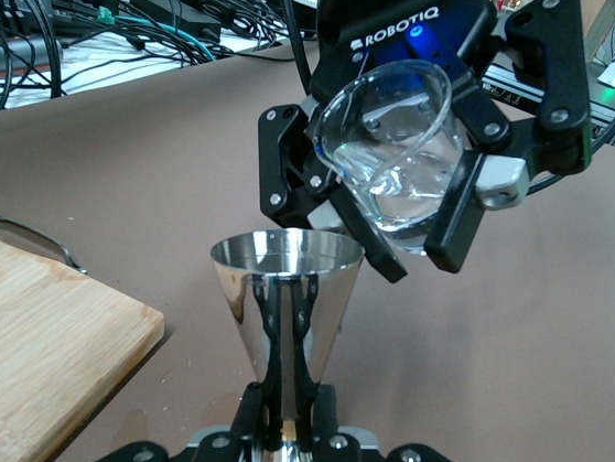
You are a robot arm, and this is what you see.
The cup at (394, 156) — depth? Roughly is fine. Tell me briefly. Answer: Roughly 175 mm.
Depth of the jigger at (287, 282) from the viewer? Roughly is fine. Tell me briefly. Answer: 119 mm.
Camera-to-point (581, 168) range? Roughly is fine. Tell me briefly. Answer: Around 175 mm.
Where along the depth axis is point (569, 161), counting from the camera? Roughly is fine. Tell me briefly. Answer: Its depth is about 173 mm.
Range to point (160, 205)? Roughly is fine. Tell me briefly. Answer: The depth is 371 mm.
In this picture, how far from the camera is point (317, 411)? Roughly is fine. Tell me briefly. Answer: Depth: 137 mm.
